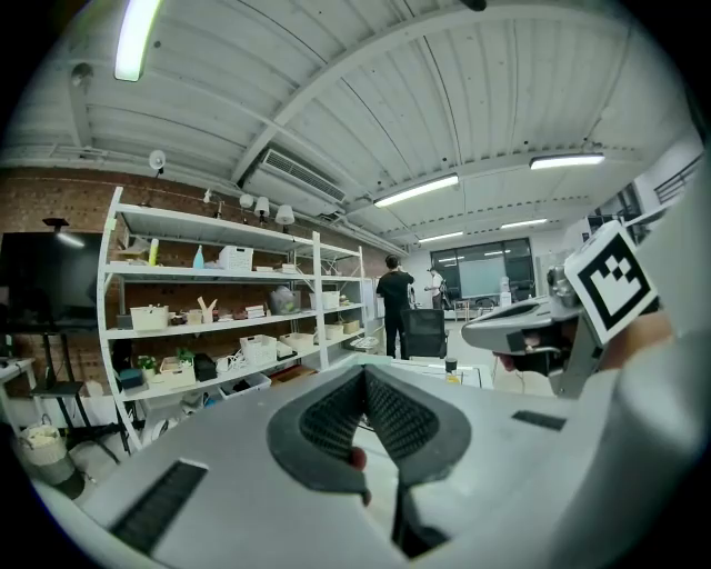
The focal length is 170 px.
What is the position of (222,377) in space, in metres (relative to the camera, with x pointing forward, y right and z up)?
(1.016, -1.076, -0.745)

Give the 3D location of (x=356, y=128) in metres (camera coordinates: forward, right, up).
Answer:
(1.409, -0.021, 1.664)

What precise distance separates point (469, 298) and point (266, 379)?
5.869 m

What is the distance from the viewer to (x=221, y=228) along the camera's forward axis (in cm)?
119.8

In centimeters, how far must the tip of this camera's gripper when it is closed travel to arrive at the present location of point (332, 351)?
305.9

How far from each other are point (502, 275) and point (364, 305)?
4829 mm

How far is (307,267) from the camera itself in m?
2.674

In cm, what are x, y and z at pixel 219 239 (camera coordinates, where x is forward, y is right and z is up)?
(148.1, -150.1, 48.2)

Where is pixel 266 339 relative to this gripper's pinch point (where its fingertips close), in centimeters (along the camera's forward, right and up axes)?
(146.6, -96.7, -52.9)

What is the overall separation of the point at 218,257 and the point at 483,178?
158.05 inches

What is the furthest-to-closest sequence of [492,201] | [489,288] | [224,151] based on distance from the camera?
[489,288] > [492,201] > [224,151]

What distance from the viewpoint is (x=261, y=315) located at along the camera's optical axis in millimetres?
1456

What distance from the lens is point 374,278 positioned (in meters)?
3.280

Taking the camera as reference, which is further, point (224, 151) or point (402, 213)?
point (402, 213)

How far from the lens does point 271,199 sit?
2093mm

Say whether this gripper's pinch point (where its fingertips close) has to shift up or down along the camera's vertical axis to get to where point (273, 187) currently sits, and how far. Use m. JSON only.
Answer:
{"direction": "up", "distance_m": 1.279}

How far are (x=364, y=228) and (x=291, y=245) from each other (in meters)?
2.673

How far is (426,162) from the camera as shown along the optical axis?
1953 millimetres

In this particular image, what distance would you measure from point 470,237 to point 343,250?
4814 millimetres

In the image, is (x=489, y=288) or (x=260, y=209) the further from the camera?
(x=489, y=288)

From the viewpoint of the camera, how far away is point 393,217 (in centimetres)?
373.9

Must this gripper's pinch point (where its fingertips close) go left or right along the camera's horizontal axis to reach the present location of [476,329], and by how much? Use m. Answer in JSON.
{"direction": "right", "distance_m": 0.126}

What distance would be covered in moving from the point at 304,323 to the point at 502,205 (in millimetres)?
4729

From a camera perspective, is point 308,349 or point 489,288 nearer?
point 308,349

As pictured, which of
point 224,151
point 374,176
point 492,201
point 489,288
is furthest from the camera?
point 489,288

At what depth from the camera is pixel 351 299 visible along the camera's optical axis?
2996mm

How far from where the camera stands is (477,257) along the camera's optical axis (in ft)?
16.023
